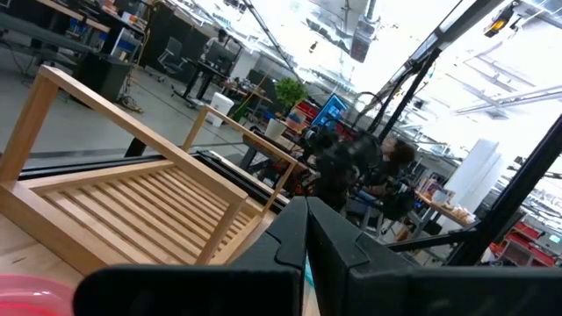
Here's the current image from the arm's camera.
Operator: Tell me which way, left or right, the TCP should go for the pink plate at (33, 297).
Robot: left
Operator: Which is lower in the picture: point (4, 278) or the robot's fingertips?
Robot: point (4, 278)
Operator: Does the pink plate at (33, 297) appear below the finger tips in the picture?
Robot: yes
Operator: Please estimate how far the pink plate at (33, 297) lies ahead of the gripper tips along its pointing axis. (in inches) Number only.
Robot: 3.7
